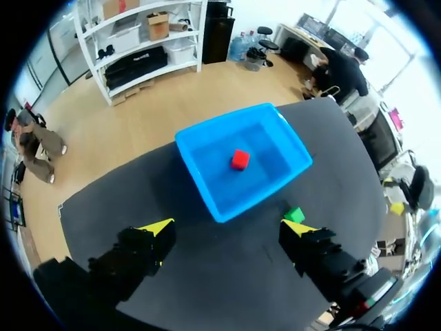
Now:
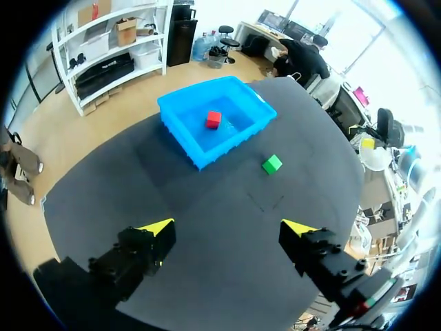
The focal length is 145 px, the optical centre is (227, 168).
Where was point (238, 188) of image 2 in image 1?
[253, 240]
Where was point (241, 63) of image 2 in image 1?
[279, 67]
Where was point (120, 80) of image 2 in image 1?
[153, 74]
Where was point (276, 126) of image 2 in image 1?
[310, 166]
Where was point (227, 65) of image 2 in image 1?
[264, 68]
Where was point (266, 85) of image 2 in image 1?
[304, 111]
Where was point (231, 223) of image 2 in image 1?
[238, 272]
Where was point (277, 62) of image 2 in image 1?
[316, 71]
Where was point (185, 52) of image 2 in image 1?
[221, 50]
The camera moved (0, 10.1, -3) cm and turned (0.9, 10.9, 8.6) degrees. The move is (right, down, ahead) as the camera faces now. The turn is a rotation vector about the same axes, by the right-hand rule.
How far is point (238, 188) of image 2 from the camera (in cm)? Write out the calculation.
Same point in image 1: (253, 240)
Lens distortion: too large to triangulate
Depth by eye: about 29.6 cm
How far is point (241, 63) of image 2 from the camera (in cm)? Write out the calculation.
Same point in image 1: (279, 67)
Lens distortion: too large to triangulate
Depth by eye: about 192.5 cm
